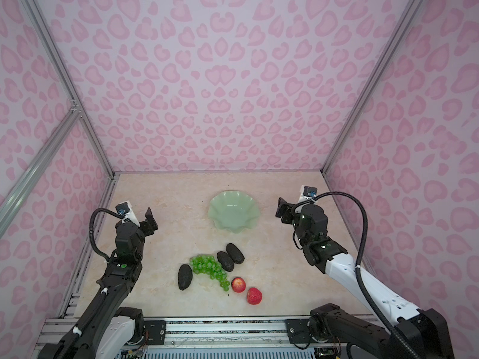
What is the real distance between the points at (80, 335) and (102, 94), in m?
0.866
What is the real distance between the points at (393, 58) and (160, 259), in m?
1.149
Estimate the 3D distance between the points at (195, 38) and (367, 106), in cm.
75.3
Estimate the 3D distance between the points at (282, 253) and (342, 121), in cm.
66.8
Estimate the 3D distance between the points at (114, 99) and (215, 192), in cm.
61.7
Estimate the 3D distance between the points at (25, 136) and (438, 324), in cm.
111.4
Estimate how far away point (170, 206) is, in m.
1.097
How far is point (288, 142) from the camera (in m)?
1.124
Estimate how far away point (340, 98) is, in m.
0.956
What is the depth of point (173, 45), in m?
0.810
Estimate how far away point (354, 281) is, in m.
0.504
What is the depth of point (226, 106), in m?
0.982
